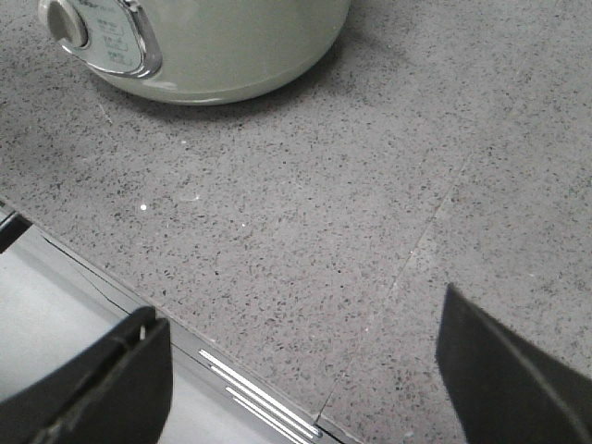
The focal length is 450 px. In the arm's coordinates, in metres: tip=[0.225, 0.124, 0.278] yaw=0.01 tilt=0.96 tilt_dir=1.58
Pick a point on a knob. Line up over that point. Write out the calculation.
Knob: pixel (58, 14)
Where the gripper would land: (306, 438)
Error right in the image ~ -0.153 m
Error up in the image ~ 0.233 m
Image right, in the arm's axes = (cos(yaw), sin(yaw)) = (cos(0.01), sin(0.01)) = (1.000, 0.010)
Image up, in the arm's axes = (-sin(yaw), cos(yaw)) = (-0.010, 1.000)
Move = error right * image right + error up * image up = -0.153 * (1.000, 0.010) + 0.233 * (-0.010, 1.000) = (-0.155, 0.231) m
Target = tip + move = (0.225, 0.124) + (-0.155, 0.231) = (0.070, 0.355) m
Distance to move = sqrt((-0.155)**2 + 0.231**2) = 0.278 m
Already lined up (within 0.02 m)? 0.278 >= 0.02, so no
